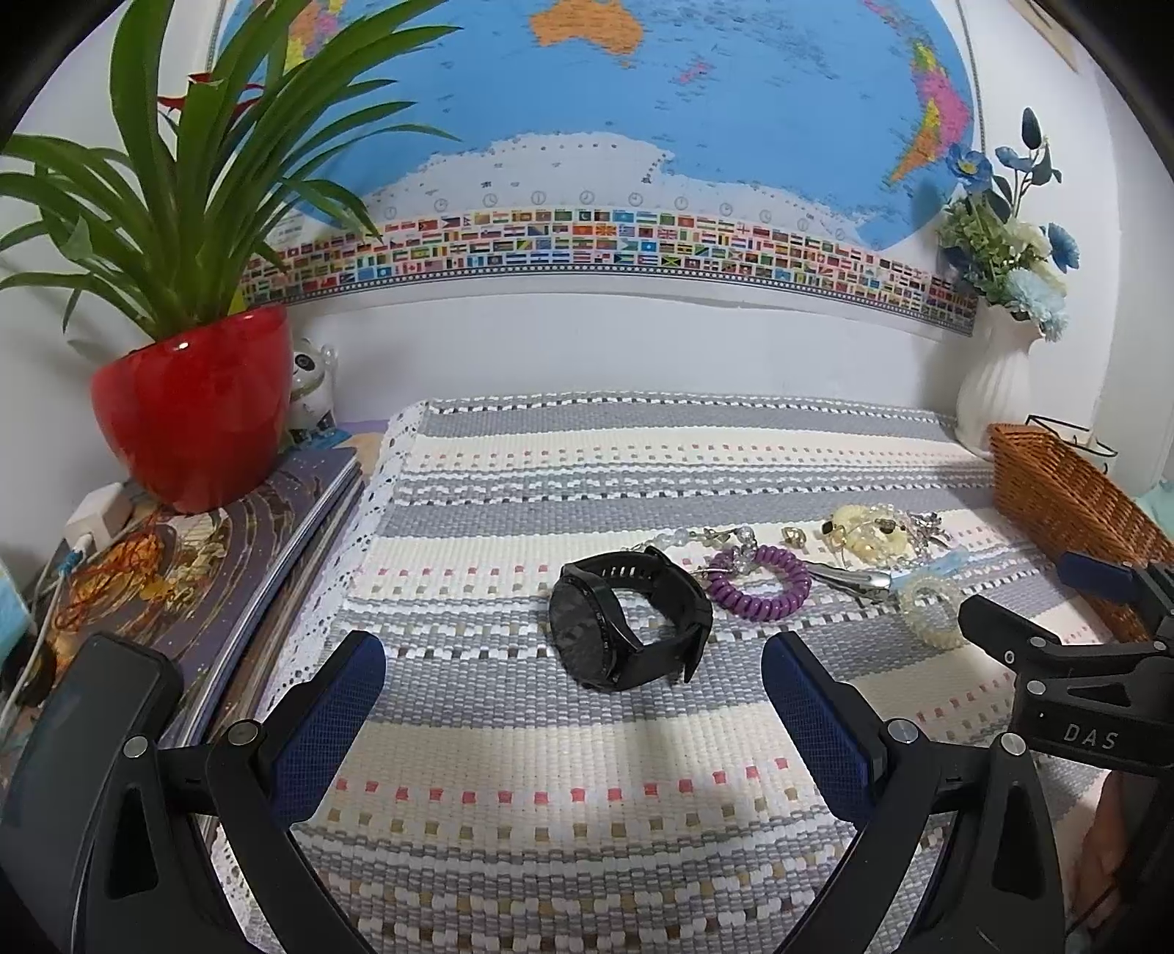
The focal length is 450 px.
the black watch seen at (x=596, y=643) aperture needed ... 6.7cm.
